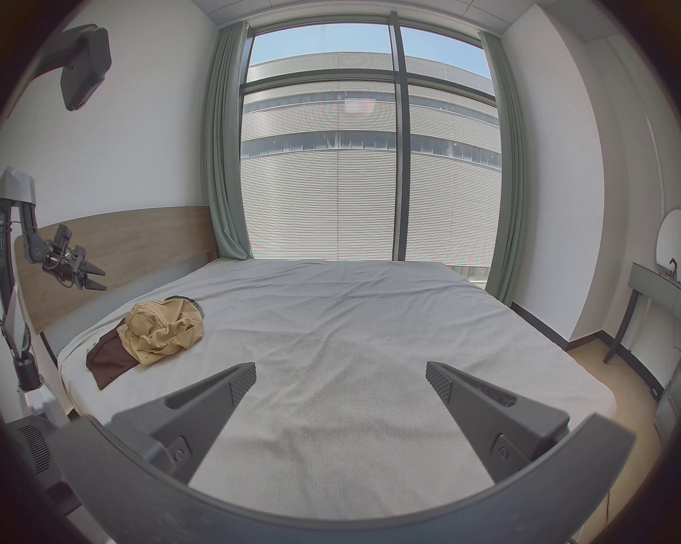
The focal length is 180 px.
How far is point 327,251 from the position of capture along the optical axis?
157.6 cm

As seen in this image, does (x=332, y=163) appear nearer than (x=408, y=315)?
No

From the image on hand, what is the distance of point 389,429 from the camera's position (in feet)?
0.871

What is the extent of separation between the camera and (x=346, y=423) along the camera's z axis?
284mm

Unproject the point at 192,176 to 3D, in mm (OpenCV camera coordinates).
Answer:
(-1226, -796, 1164)

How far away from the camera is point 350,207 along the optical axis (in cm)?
147.5

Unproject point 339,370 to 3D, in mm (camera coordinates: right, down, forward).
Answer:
(-2, 241, 417)

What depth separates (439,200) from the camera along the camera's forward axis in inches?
52.07

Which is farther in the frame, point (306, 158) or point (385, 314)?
point (306, 158)

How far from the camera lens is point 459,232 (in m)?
1.380

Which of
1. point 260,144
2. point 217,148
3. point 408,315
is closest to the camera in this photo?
point 408,315

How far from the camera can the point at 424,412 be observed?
0.947 feet

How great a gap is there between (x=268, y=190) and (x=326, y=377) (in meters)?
1.491

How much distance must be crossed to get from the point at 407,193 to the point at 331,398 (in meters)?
1.417

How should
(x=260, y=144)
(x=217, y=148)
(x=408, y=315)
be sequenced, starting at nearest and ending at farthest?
(x=408, y=315), (x=217, y=148), (x=260, y=144)

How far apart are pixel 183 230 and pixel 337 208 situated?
1221 mm

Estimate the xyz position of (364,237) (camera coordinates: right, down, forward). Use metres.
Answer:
(0.209, -0.297, 1.549)

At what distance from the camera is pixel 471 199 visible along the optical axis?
128.7 centimetres

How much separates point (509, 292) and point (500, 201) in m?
0.800

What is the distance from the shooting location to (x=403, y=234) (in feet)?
4.619

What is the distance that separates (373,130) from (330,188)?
622 mm

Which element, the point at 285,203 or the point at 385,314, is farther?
the point at 285,203

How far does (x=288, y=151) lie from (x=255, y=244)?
84.5 cm
